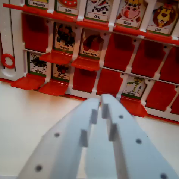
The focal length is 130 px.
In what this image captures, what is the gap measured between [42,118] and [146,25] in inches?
6.42

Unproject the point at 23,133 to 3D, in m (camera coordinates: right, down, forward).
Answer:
(-0.084, 0.057, 0.166)

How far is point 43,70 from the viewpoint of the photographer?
0.558 feet

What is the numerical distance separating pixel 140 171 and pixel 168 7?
137 mm

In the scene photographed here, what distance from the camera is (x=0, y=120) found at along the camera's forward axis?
0.555 ft

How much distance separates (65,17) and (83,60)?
0.149ft

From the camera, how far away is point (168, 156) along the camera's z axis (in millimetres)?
166

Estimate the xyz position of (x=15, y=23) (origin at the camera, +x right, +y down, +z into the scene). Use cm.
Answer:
(-8.1, -7.2, 13.7)

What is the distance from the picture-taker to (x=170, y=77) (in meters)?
0.145

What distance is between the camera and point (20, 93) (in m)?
0.182

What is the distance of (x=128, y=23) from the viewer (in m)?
0.130

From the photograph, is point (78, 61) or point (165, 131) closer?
point (78, 61)

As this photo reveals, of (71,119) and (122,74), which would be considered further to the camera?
(122,74)

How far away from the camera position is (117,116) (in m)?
0.079

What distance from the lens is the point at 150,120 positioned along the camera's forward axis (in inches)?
7.08

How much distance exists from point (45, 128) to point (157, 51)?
6.30 inches

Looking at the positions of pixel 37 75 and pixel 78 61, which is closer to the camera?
pixel 78 61
